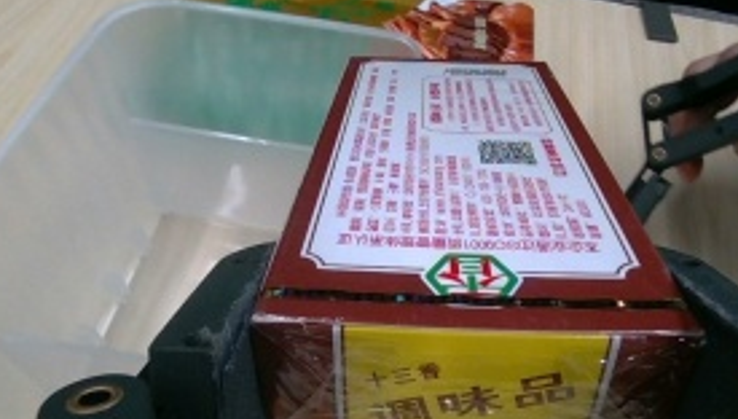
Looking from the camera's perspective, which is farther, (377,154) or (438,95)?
(438,95)

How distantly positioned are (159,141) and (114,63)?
0.03m

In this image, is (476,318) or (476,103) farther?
(476,103)

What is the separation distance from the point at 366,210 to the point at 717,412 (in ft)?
0.19

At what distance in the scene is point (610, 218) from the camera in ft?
0.29

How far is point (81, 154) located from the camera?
0.752 ft

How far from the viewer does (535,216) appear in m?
0.09

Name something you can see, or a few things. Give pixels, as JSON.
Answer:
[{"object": "clear plastic container", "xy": [38, 194]}]

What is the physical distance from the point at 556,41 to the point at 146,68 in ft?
0.90

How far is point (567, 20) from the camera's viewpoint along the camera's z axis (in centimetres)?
41.8

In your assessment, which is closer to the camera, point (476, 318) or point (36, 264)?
point (476, 318)

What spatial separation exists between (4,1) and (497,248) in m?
0.43

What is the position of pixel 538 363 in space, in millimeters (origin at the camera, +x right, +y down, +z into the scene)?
(22, 20, 73)

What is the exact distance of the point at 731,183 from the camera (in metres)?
0.32

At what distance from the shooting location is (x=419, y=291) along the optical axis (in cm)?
7.8

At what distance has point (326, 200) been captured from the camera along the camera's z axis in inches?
3.81

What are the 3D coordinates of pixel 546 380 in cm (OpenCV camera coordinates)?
(2.4, 2.3, 7.5)

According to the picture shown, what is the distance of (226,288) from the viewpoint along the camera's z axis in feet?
0.27
